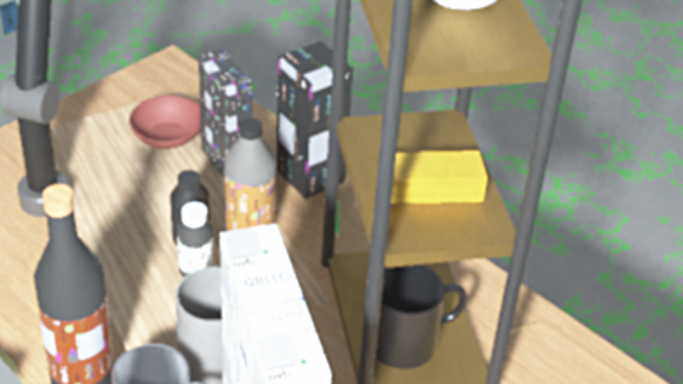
(1) Determine the additional camera distance of the bottle at (195, 240) over the point at (393, 230). [metres] Use a full sentence.
Solution: With the point at (393, 230) set to zero depth, the bottle at (195, 240) sits at 0.21 metres.
(2) how far apart the box at (221, 105) and the point at (393, 230)
[metres] Use a full sentence.
Solution: The real-world distance between the box at (221, 105) and the point at (393, 230) is approximately 0.43 metres.
(3) does the box at (221, 105) exceed 1 metre in distance from the camera
(Y/N)
Solution: Y
(4) Estimate the real-world distance between the point at (313, 86) and the bottle at (195, 240). [metres] Use a full sentence.
Solution: The Euclidean distance from the point at (313, 86) to the bottle at (195, 240) measures 0.25 metres.
